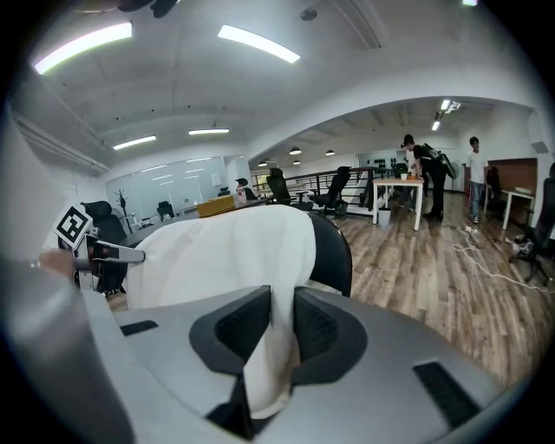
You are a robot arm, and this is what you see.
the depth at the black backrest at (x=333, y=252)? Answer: Relative to the camera, the black backrest at (x=333, y=252) sits at a depth of 1.0 feet.
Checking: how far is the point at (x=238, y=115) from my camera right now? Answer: The point at (x=238, y=115) is at a depth of 11.5 feet.
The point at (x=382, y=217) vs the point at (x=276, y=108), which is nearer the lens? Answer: Between the point at (x=382, y=217) and the point at (x=276, y=108), the one that comes first in depth is the point at (x=382, y=217).
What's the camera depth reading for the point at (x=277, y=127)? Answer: From the viewpoint of this photo, the point at (x=277, y=127) is 10.9 feet away.
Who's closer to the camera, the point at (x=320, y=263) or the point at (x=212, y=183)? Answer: For the point at (x=320, y=263) versus the point at (x=212, y=183), closer to the camera is the point at (x=320, y=263).
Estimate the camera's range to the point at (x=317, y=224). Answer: The point at (x=317, y=224) sits 1.1 feet from the camera.
